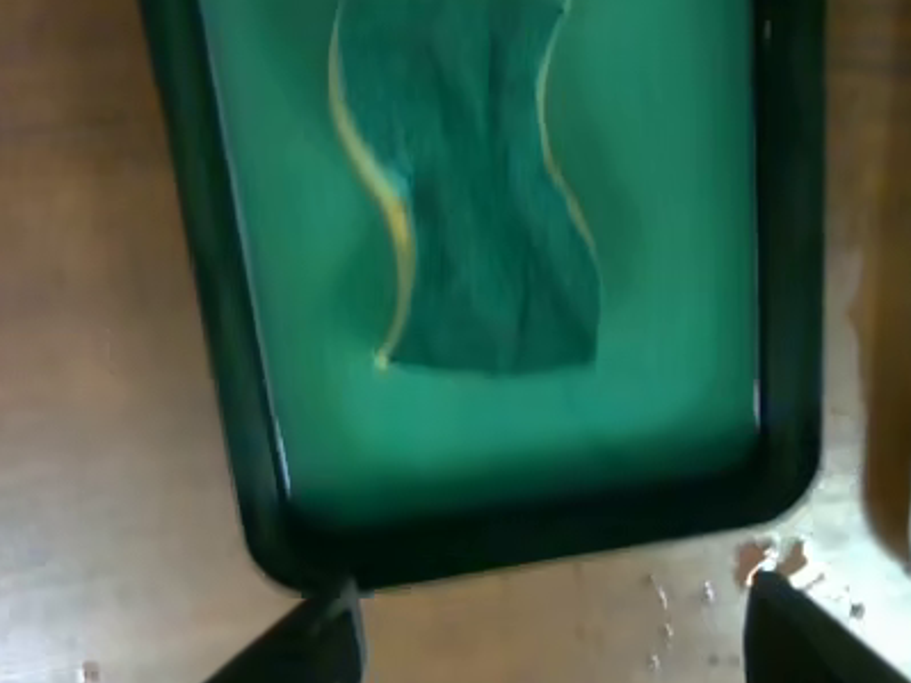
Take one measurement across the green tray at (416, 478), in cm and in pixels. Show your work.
Real span ≈ 18.9 cm
Edges: (195, 264), (820, 264)
Span in the image = 820 - 195 = 625 px
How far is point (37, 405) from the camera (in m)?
0.240
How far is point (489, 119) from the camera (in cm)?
21.8
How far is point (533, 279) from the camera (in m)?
0.230
